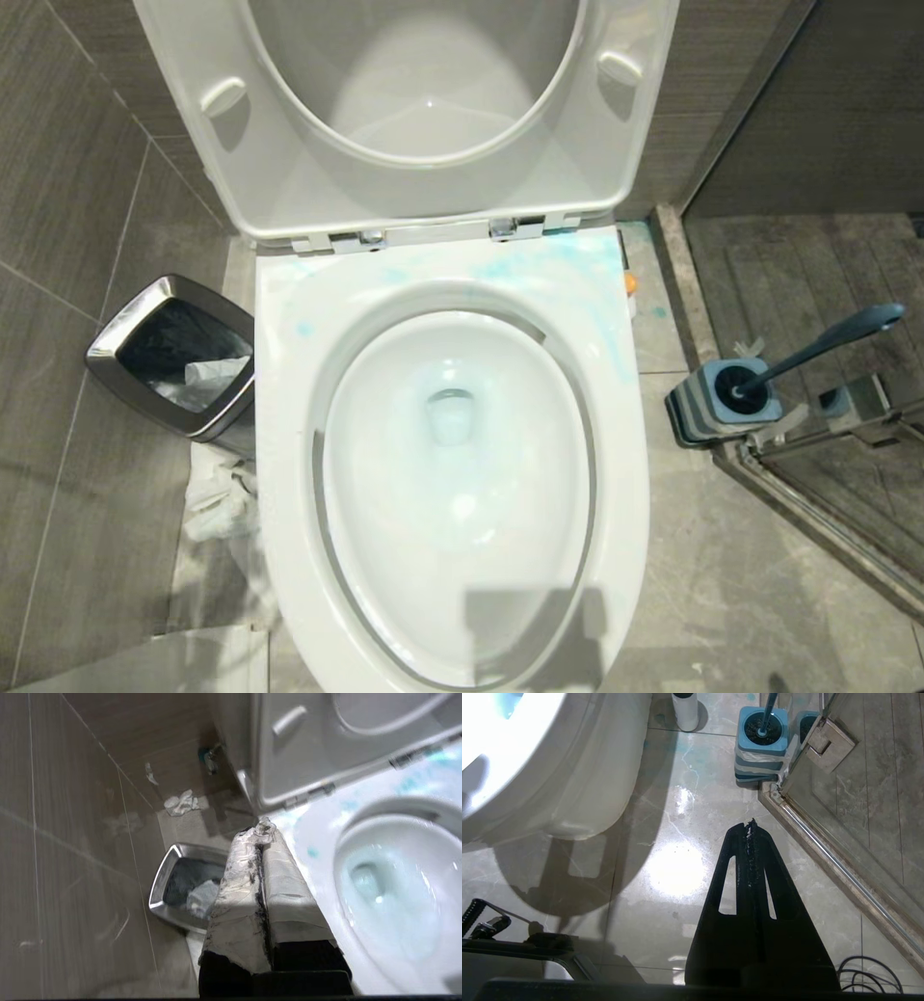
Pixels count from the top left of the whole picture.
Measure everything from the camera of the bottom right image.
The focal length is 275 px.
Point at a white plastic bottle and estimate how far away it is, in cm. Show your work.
Position in the image: (685, 710)
Edge pixels: (674, 711), (697, 711)
Apparent span = 697 - 674 = 23 px
Actual span ≈ 5.5 cm
Distance = focal length × actual span / apparent span = 275 × 5.5 / 23 = 65.8 cm
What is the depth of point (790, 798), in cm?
58.3
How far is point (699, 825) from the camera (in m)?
0.66
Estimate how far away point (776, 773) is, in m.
0.61
